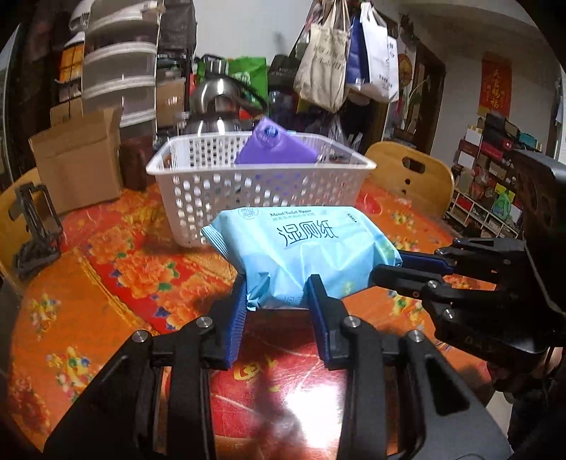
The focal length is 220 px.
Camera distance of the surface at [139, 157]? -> 39 centimeters.
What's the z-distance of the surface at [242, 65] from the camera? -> 89 centimeters.
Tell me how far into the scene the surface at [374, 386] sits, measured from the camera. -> 5 centimeters.
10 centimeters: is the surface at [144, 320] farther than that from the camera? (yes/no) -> Yes.
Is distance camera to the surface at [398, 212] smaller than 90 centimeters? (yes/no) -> Yes.
